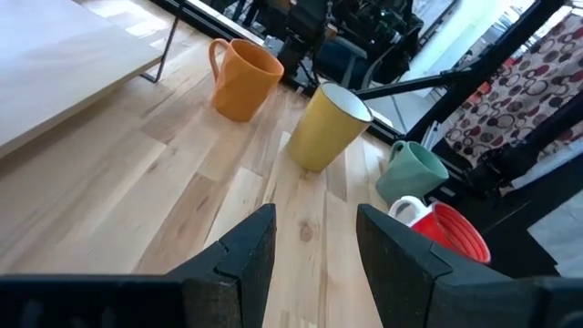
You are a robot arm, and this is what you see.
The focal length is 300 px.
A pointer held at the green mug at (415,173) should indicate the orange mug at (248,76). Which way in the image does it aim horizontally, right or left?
Left
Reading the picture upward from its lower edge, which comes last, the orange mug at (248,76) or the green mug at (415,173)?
The orange mug
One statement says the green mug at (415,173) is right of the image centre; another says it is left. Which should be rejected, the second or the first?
The second
